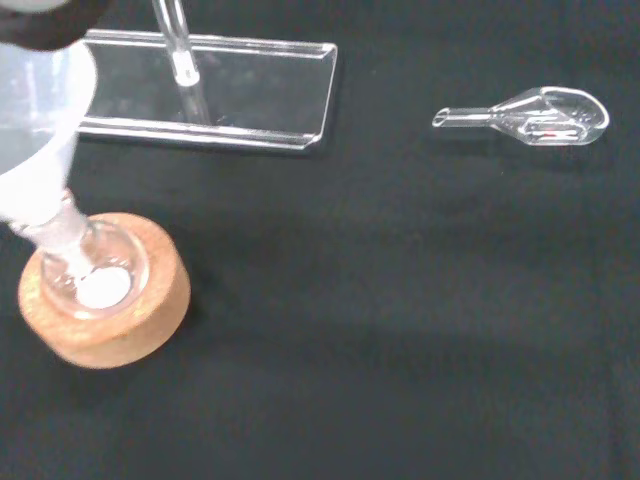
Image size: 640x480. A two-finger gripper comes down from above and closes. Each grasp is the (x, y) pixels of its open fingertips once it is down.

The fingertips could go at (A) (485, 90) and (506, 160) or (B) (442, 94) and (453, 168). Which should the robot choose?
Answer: A

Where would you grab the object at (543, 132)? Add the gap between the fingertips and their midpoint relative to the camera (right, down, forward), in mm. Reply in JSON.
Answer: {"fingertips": [[521, 90], [549, 160]], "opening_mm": 63, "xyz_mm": [137, -76, 397]}

